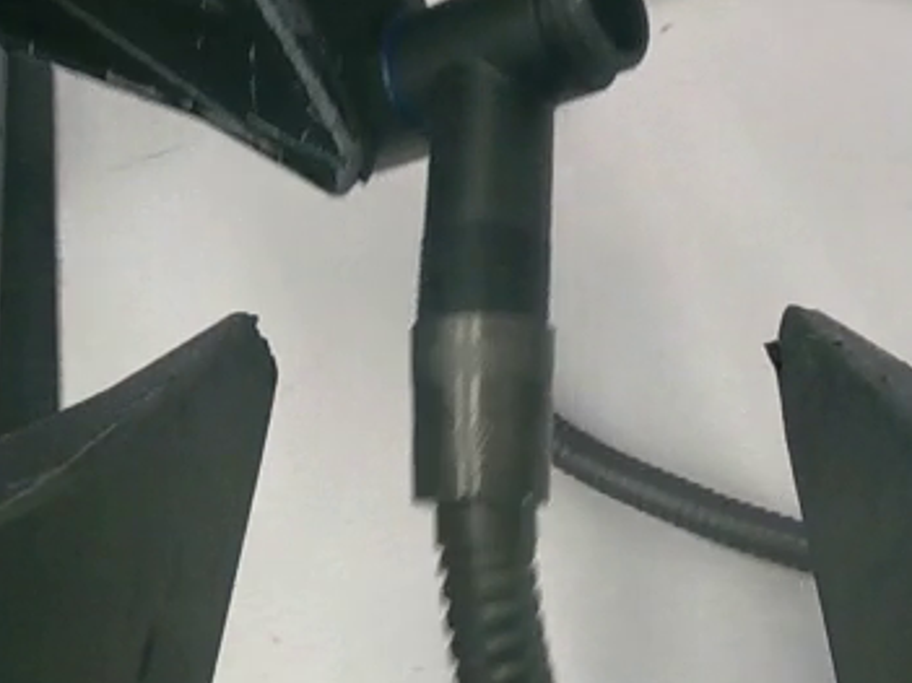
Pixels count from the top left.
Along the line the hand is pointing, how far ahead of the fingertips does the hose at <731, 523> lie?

The hose at <731, 523> is 3.0 centimeters ahead.

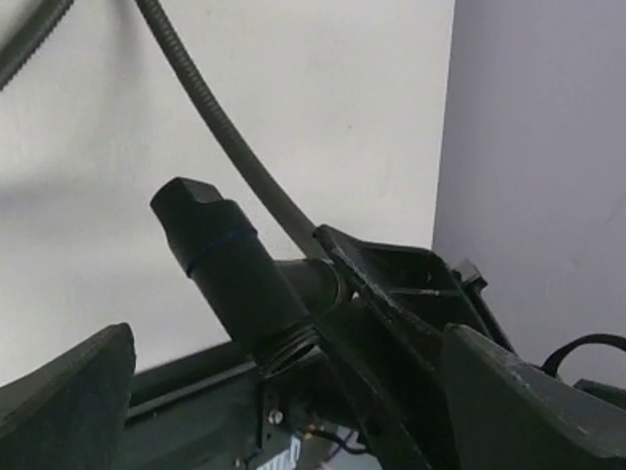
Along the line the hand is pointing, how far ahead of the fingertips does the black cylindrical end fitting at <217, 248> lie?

The black cylindrical end fitting at <217, 248> is 3.5 centimeters ahead.

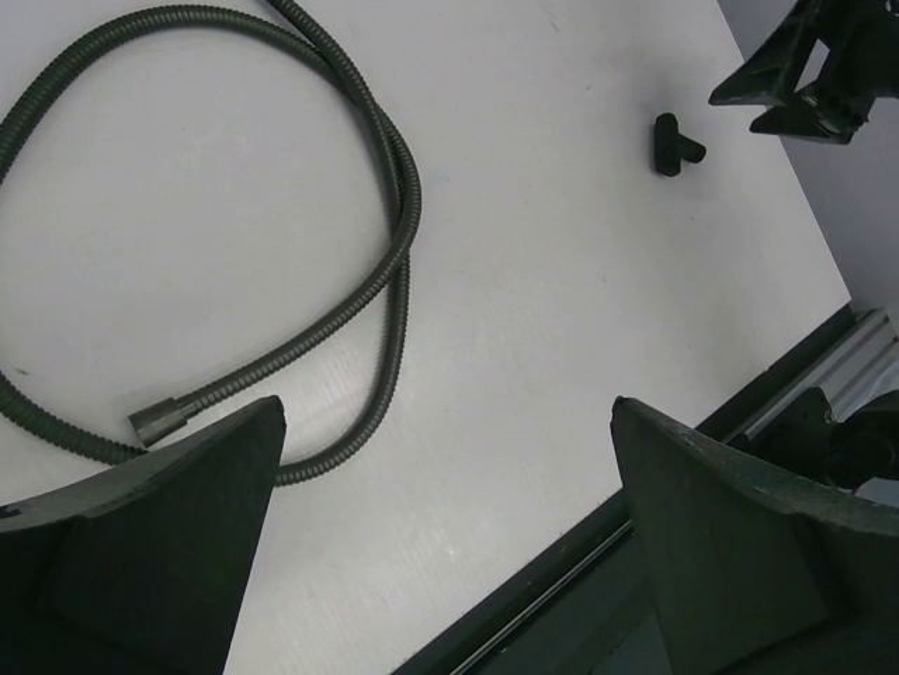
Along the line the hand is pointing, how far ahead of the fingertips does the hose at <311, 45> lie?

The hose at <311, 45> is 35.7 centimeters ahead.

